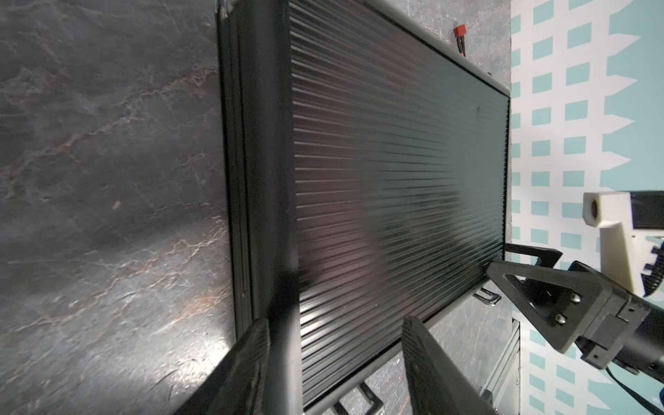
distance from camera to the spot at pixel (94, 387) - 4.2 in
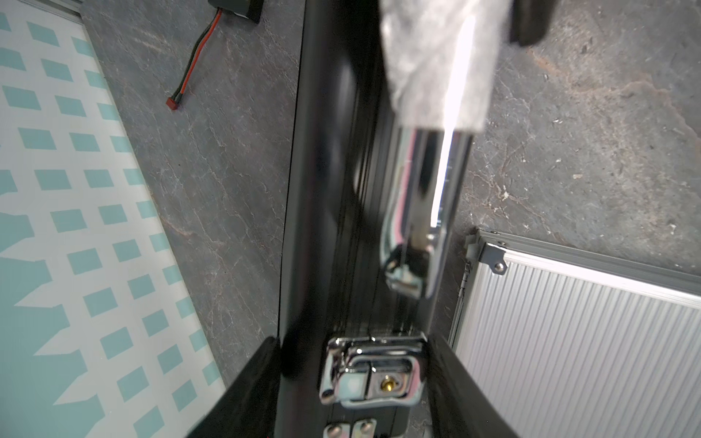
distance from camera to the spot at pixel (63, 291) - 12.9 in
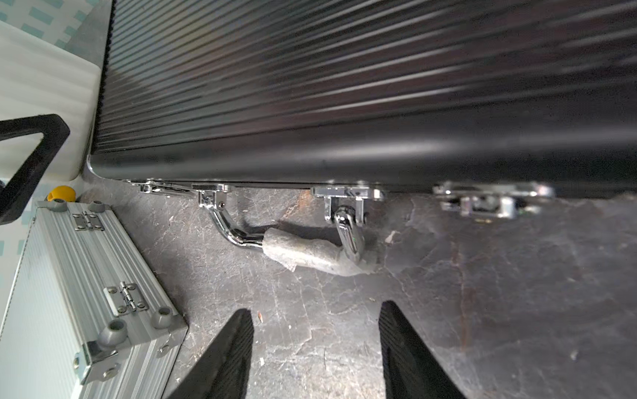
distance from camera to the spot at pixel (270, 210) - 6.6 in
